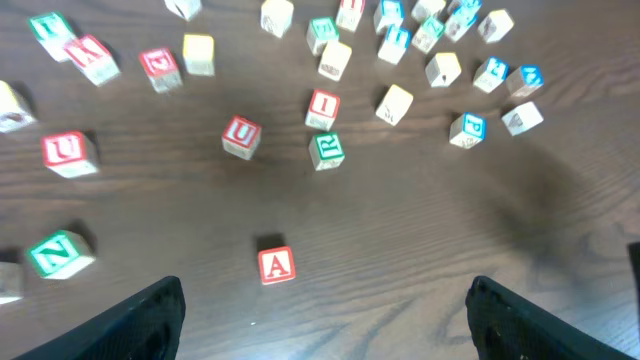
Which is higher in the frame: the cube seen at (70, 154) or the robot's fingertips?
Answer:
the cube seen at (70, 154)
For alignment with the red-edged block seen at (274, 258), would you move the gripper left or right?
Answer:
left
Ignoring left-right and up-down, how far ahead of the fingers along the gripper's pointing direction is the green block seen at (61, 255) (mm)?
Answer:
138mm
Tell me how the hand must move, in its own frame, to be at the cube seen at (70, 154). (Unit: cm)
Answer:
left by 23cm / down by 3cm / forward by 20cm
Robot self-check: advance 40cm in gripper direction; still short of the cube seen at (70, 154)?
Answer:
nope
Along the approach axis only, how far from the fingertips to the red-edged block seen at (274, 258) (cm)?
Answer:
17cm
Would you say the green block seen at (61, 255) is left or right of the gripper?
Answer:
left
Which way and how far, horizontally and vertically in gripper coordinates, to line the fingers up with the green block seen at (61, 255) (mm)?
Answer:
left by 213mm / down by 99mm
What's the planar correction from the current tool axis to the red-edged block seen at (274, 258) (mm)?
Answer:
left by 44mm / down by 125mm
